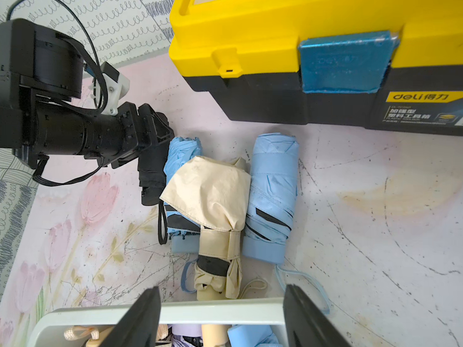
from the camera's view, the white rectangular plastic storage box near (214, 310) is, relative to the yellow-lidded black toolbox near (312, 33), on the left.
The yellow-lidded black toolbox near (312, 33) is the target; the vertical direction the white rectangular plastic storage box near (214, 310) needs to travel in the image is up.
